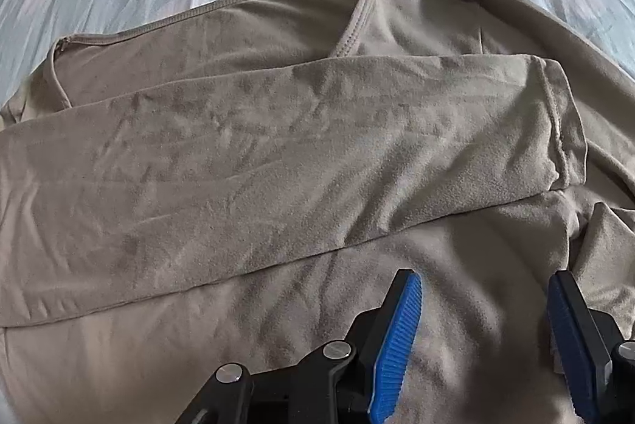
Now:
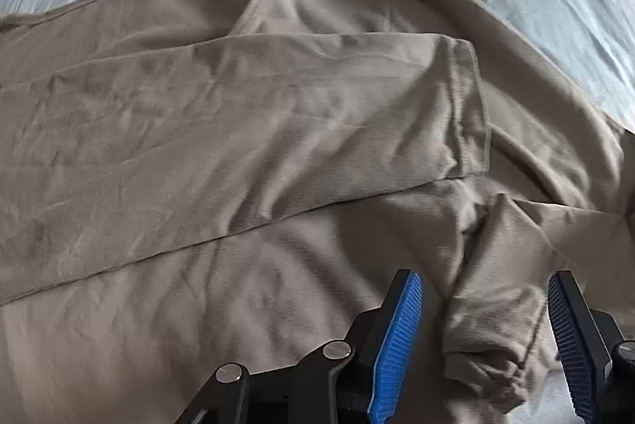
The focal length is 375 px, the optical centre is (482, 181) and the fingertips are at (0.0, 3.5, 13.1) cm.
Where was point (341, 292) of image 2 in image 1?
[456, 298]
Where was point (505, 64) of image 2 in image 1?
[590, 82]
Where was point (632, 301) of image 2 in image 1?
out of view
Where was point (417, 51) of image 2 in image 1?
[513, 71]
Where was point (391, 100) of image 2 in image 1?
[494, 119]
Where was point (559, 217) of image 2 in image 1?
out of view
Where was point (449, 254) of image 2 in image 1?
[558, 259]
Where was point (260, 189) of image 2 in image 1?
[377, 203]
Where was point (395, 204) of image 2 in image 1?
[506, 215]
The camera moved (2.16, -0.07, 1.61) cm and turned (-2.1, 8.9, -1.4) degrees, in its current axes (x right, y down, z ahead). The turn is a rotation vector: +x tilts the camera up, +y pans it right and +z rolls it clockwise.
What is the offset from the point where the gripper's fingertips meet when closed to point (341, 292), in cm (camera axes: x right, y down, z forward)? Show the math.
Match in image 1: (456, 298)
Lens distortion: too large to triangulate
Depth ≈ 14.5 cm
Right of the camera ≈ -5.9 cm
Down from the camera ≈ 4.7 cm
Offset = (right, down, depth) - fingertips = (-5.9, 4.7, 14.5) - (0.0, 3.5, 13.1) = (-5.9, 1.2, 1.4) cm
Is that point where the fingertips would close? no
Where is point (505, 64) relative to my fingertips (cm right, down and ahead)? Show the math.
Match in image 1: (590, 82)
Lens distortion: too large to triangulate
Depth ≈ 21.2 cm
Right of the camera ≈ 1.3 cm
Down from the camera ≈ -6.8 cm
Offset = (right, down, depth) - fingertips = (1.3, -6.8, 21.2) - (0.0, 3.5, 13.1) = (1.3, -10.3, 8.1) cm
Is that point where the fingertips would close? no
